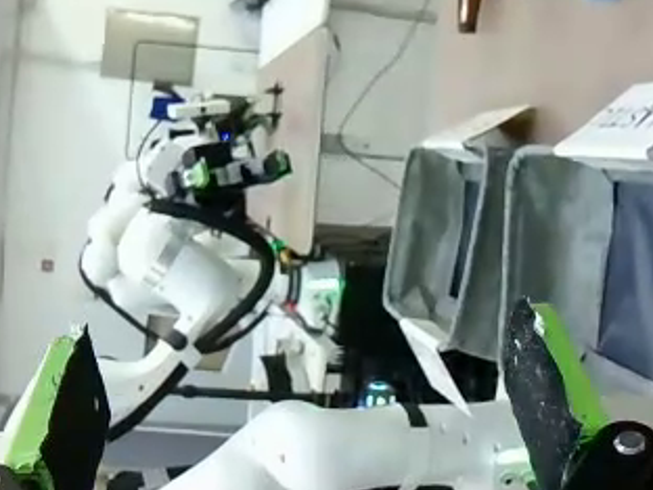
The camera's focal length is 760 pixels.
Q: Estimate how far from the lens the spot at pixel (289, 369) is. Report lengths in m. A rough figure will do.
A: 2.26m
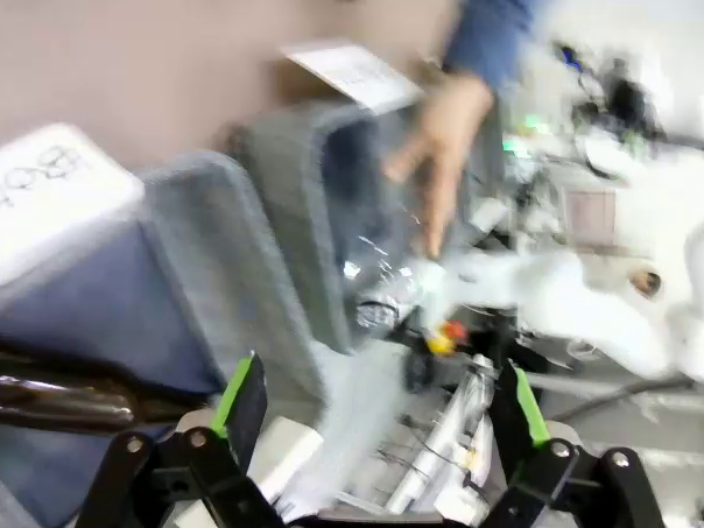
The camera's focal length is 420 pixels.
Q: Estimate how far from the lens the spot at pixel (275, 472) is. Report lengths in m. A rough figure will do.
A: 0.28m
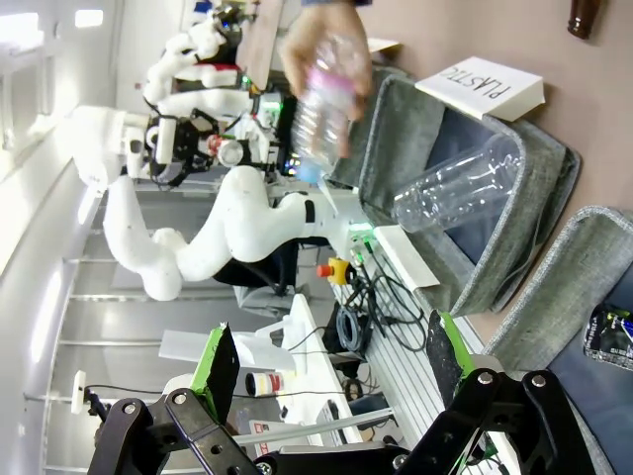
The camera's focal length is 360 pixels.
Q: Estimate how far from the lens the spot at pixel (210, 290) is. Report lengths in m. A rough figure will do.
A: 3.64m
